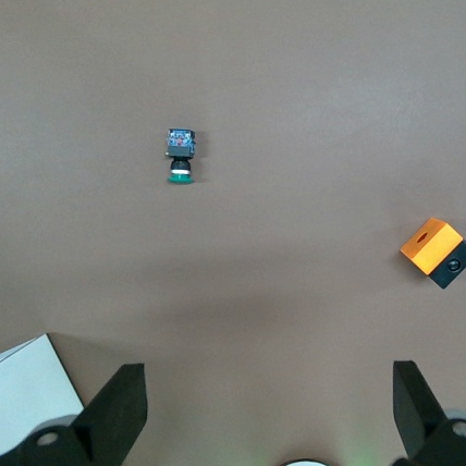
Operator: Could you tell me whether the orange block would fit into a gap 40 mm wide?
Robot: No
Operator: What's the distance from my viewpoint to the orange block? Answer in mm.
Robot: About 588 mm
